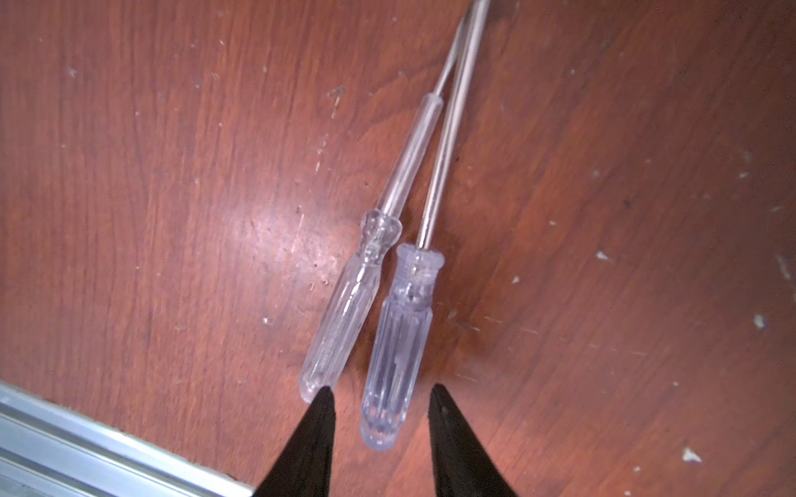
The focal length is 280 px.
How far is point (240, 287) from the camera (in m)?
0.106
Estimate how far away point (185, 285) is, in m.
0.108
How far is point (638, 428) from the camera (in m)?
0.107
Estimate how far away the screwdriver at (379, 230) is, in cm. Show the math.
Physical span ≈ 13.0 cm
Edge pixels: (309, 402), (463, 29)
Span in the image = √((463 - 309)² + (402 - 29)²) = 404 px
Distance = focal length × physical span / span in the image = 280 × 13.0 / 404 = 9.0 cm
